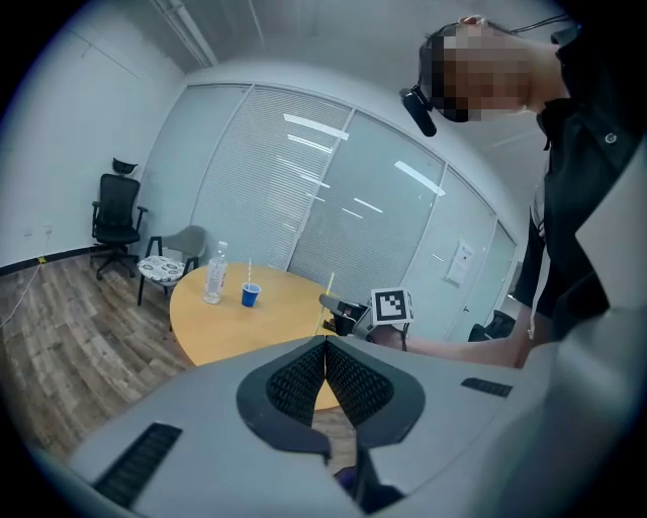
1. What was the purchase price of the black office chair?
The price of the black office chair cannot be determined from the photo.
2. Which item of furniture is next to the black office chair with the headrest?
A grey chair with a patterned seat is next to the black office chair.
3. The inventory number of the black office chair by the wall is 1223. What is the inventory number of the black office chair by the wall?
It is 1223.
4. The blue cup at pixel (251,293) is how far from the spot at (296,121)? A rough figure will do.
approx. 1.53 m
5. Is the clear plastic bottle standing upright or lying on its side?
The clear plastic bottle is standing upright.
